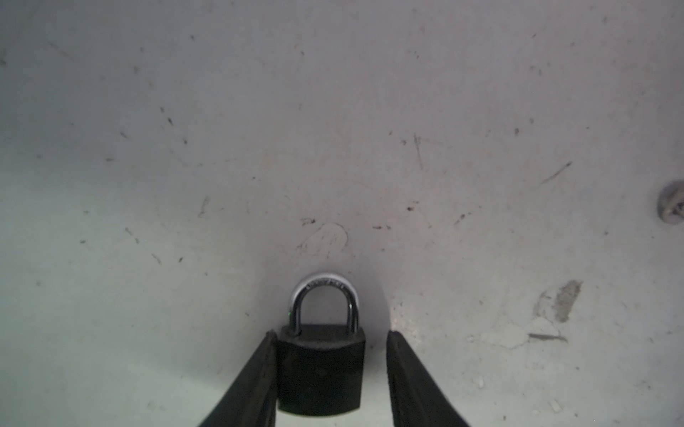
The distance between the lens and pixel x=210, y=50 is 81 mm.
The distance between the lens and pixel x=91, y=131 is 83 mm.
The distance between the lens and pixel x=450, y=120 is 87 mm.
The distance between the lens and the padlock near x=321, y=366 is 85 mm.
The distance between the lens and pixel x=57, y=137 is 83 mm.
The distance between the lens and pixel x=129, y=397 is 99 mm.
